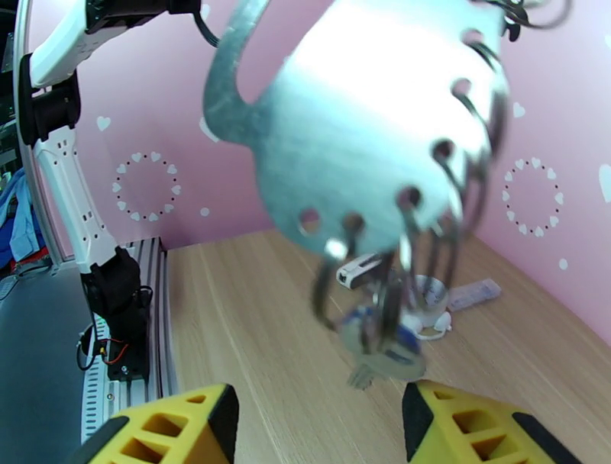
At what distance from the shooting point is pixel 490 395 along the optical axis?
0.352 metres

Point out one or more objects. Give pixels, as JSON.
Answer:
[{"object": "dangling keys", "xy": [382, 349]}]

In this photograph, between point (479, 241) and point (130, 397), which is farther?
point (479, 241)

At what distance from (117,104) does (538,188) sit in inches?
36.00

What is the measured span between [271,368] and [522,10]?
848 mm

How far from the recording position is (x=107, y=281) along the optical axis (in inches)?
13.87

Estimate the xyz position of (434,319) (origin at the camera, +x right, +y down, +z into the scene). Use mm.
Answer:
(184, 124, 469)

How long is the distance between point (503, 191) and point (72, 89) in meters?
0.841

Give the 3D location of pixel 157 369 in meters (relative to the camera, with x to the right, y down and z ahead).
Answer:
(-0.231, 0.187, 0.392)

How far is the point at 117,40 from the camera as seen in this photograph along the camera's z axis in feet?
1.526

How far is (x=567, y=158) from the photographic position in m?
0.461

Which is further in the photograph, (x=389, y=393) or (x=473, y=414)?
(x=389, y=393)

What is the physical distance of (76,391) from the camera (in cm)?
32.0

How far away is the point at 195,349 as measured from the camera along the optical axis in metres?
0.432

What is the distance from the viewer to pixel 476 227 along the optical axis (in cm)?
74.5

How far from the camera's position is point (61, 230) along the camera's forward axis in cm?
58.9

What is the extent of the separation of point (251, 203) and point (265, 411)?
1.735ft

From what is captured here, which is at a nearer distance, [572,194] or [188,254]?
[572,194]
